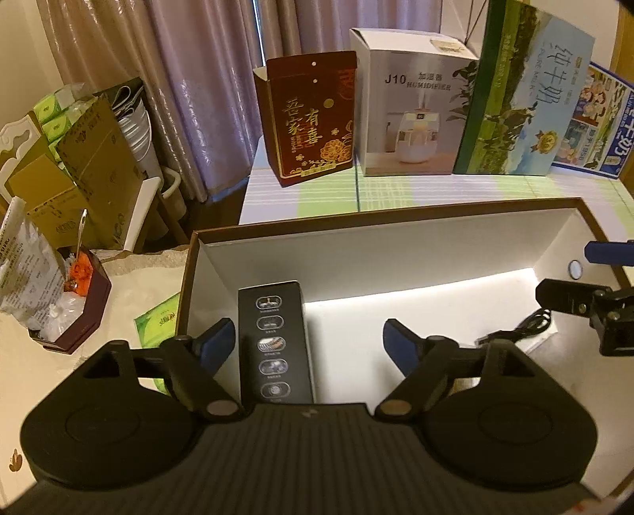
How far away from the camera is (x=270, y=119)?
1.026 feet

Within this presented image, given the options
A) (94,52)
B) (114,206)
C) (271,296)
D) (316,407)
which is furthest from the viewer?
(94,52)

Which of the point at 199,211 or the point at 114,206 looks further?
the point at 199,211

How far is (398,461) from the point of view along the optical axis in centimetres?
4.3

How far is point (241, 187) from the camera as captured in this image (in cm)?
158.2

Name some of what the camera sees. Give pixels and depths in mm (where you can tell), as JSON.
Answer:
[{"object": "green milk carton box", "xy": [522, 91], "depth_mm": 261}, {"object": "bag", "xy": [23, 277]}, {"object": "small dark tray", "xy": [79, 309], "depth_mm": 542}, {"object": "black USB cable", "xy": [519, 335]}, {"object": "white humidifier box", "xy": [412, 106], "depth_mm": 300}, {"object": "dark red box", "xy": [312, 118], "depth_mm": 319}]

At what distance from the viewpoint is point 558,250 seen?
0.227m

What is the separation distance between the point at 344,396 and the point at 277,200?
247 mm

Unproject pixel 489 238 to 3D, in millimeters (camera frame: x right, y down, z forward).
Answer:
(153, -10, 218)

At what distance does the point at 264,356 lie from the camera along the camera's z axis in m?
0.172

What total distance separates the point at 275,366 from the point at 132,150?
114.3cm

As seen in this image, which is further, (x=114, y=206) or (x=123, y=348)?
(x=114, y=206)

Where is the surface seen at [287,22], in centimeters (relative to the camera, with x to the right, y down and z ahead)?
(-8.7, -87.2, 87.6)

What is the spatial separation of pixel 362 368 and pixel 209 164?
1396 millimetres

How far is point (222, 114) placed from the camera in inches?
47.88

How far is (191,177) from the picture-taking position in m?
1.379

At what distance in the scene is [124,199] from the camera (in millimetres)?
846

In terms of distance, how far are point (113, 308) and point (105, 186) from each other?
15.37 inches
